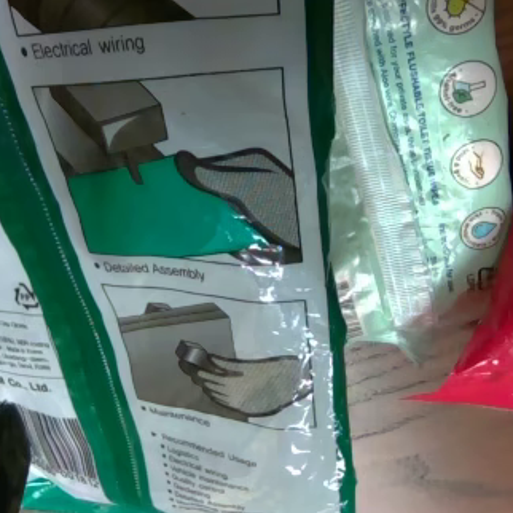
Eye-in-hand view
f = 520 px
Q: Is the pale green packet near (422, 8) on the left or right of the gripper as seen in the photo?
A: right
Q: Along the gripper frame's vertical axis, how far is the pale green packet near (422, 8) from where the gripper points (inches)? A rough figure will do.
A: up 3 inches
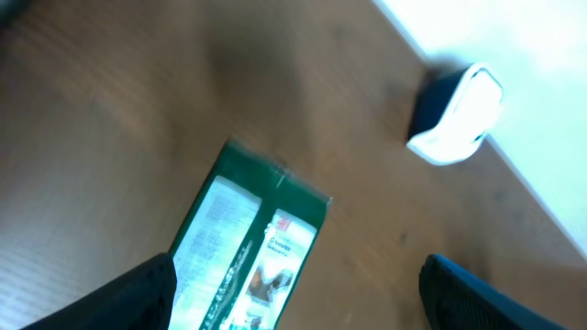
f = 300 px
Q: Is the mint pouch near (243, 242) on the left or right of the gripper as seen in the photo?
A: left
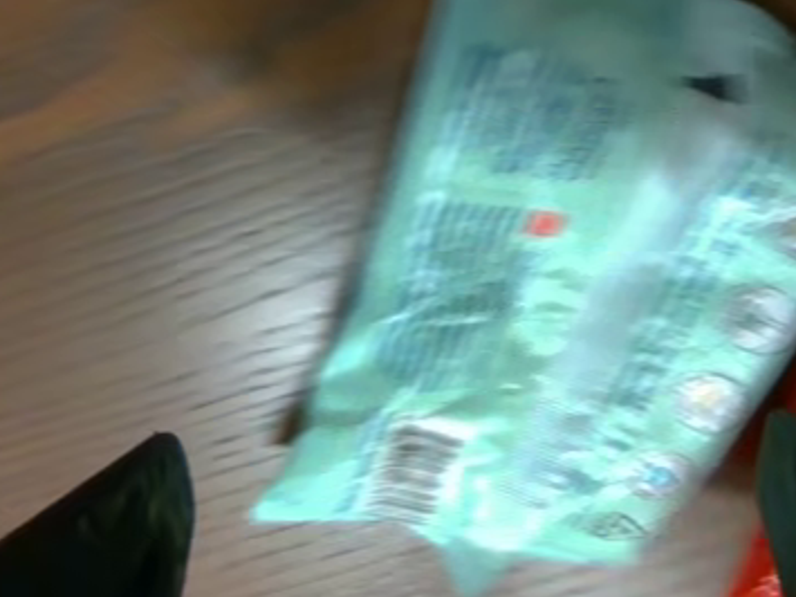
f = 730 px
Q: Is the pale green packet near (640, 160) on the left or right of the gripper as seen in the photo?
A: right
